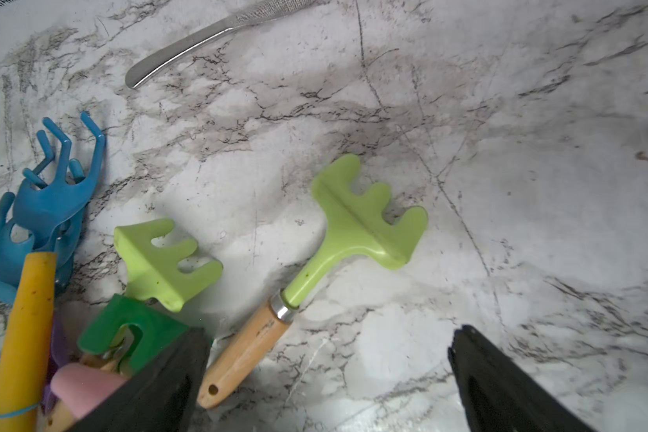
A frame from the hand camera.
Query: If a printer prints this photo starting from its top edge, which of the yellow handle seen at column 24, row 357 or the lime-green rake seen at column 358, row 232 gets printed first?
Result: the lime-green rake
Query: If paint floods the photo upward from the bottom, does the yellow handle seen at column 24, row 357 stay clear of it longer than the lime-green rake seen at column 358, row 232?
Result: no
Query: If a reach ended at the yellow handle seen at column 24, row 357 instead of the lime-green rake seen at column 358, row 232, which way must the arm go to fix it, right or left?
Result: right
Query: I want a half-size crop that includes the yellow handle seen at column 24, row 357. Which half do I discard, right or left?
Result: right
